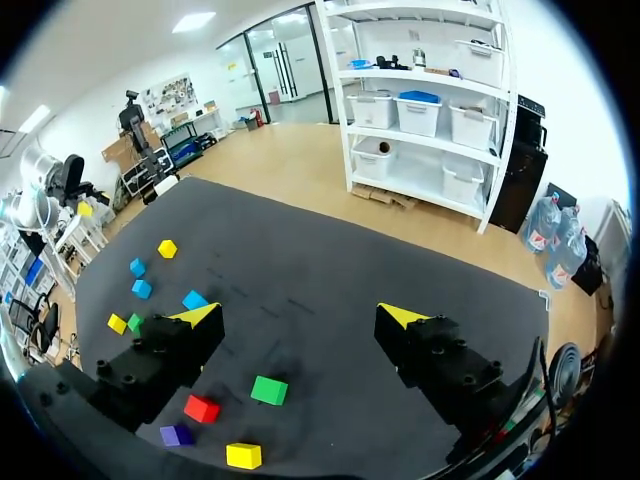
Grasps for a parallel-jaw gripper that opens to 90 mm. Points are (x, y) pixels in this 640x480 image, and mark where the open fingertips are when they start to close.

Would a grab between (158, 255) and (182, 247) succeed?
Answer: Yes

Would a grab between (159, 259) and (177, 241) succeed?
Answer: Yes

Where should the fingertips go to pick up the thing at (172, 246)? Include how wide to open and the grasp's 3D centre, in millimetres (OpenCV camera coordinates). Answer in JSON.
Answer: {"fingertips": [[159, 262], [179, 241]], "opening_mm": 73, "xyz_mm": [-322, 44, 421]}

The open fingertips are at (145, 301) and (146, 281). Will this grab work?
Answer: Yes

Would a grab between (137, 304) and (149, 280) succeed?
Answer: Yes

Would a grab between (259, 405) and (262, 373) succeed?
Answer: Yes

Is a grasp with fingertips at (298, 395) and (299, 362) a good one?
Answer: No

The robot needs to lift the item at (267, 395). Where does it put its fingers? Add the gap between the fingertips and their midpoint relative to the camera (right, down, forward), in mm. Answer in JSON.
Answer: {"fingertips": [[253, 385], [293, 397]], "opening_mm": 53, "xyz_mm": [-40, 188, 197]}

